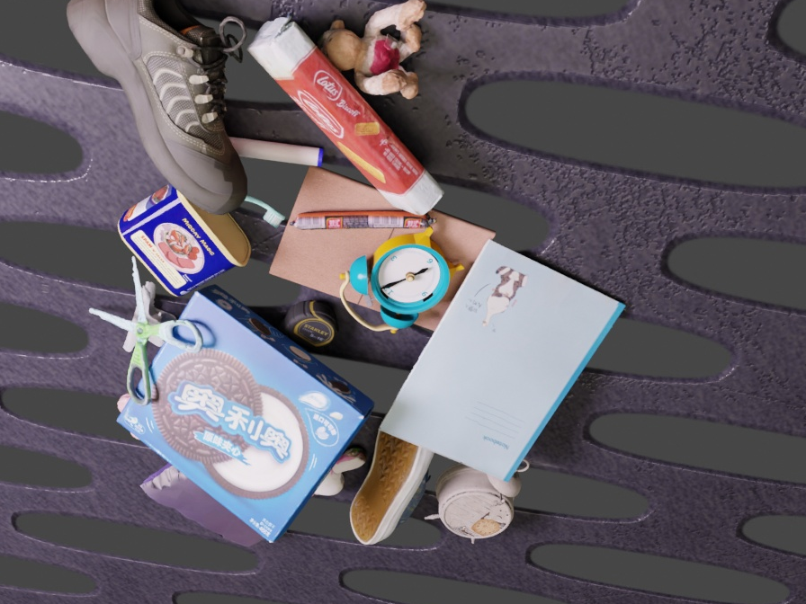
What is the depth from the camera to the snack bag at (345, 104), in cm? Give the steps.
Opposite edges: (261, 25), (428, 211)
Actual span across the view ≈ 23.5 cm
Apparent span = √((428 − 261)² + (211 − 25)²) = 250 px
Focal length ≈ 830 px
Depth = focal length × actual span ÷ apparent span = 830 × 23.5 ÷ 250 = 78.0 cm
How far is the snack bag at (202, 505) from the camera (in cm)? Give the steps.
Opposite edges: (154, 472), (248, 546)
Actual span across the view ≈ 15.9 cm
Apparent span = √((248 − 154)² + (546 − 472)²) = 120 px
Depth = focal length × actual span ÷ apparent span = 830 × 15.9 ÷ 120 = 110.0 cm
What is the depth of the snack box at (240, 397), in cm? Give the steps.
Opposite edges: (157, 353), (341, 488)
Actual span across the view ≈ 26.1 cm
Apparent span = √((341 − 157)² + (488 − 353)²) = 228 px
Depth = focal length × actual span ÷ apparent span = 830 × 26.1 ÷ 228 = 95.0 cm
